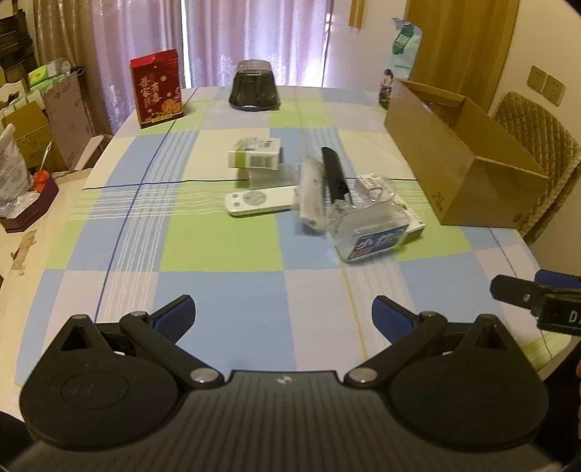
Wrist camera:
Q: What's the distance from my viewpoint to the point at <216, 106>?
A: Roughly 59.4cm from the viewpoint.
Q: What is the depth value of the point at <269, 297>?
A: It's roughly 28.0cm from the lens.
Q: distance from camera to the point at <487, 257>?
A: Depth: 33.2cm.
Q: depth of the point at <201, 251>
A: Somewhere near 31.5cm.
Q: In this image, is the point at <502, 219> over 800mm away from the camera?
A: nope
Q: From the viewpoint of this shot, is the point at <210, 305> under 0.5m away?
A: yep
